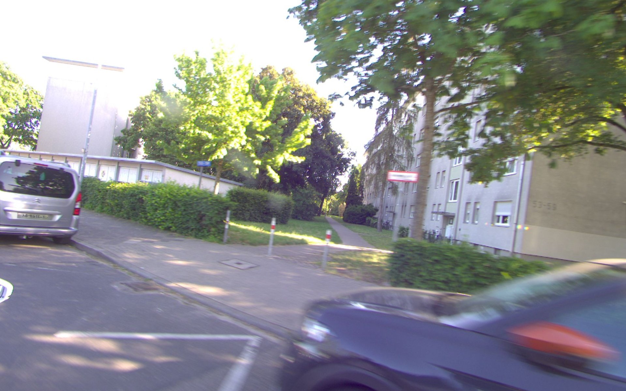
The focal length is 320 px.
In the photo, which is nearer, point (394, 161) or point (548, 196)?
point (548, 196)

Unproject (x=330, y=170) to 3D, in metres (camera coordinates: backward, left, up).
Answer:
(-40.37, -2.00, 4.09)

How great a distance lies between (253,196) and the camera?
60.6 ft

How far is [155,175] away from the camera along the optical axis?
20.0 meters

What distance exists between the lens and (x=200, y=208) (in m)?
9.52

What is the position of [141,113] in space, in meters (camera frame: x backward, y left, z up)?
(-40.52, 21.81, 10.97)

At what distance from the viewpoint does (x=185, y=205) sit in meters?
9.83

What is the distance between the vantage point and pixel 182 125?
42.5 ft

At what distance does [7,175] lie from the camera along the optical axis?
20.2ft

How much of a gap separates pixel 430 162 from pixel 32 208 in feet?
28.0

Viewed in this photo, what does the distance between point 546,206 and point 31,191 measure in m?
18.9

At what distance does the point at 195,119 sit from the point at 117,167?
39.7ft

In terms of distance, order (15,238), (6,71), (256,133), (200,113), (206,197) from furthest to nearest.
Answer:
(6,71), (256,133), (200,113), (206,197), (15,238)

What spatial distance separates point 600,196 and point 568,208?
1627 mm

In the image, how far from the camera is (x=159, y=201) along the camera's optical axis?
34.4ft

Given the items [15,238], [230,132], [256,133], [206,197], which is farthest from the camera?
[256,133]

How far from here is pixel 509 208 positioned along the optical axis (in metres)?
17.0

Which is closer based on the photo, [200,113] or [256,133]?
[200,113]

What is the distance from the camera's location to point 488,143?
781 centimetres

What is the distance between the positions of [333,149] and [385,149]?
9.04 metres

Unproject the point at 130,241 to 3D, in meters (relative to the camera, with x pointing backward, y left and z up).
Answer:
(-8.20, 4.68, -0.91)

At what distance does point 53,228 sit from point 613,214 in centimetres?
2140

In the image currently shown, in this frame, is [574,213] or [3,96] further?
[3,96]
